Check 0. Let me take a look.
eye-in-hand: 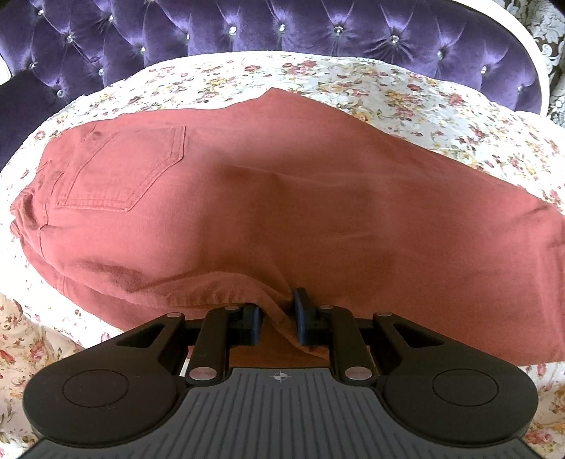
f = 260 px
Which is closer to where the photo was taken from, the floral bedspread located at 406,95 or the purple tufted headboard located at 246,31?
floral bedspread
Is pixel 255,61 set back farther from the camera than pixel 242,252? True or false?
true
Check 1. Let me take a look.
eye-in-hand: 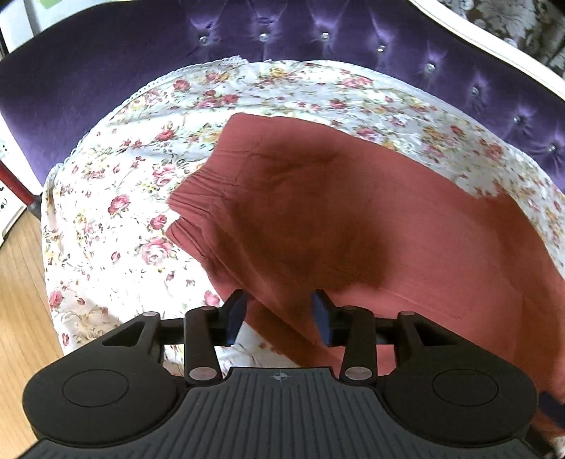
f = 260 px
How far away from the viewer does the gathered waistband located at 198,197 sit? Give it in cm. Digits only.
20
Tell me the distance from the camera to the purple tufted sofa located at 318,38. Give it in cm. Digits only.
37
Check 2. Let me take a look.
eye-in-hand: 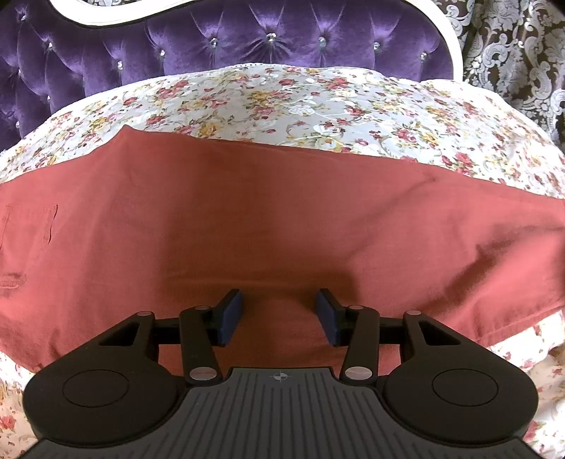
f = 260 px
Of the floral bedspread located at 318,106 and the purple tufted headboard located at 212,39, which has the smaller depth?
floral bedspread
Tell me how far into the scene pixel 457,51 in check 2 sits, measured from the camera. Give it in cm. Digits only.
36
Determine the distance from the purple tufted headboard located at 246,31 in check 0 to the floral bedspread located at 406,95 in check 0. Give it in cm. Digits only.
31
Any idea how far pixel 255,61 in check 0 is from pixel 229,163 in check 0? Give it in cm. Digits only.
29
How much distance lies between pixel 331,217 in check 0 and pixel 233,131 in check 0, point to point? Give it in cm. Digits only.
12
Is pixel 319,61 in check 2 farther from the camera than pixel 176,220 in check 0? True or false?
true
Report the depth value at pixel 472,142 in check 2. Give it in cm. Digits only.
27
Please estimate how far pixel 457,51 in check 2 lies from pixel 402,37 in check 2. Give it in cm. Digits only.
17
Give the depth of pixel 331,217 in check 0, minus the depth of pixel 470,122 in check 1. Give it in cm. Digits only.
-16
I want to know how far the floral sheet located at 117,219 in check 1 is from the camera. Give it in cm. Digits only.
22
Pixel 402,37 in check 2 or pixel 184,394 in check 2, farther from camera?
pixel 402,37 in check 2
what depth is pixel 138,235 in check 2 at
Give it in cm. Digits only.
18
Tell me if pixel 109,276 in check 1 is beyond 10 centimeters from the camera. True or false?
true
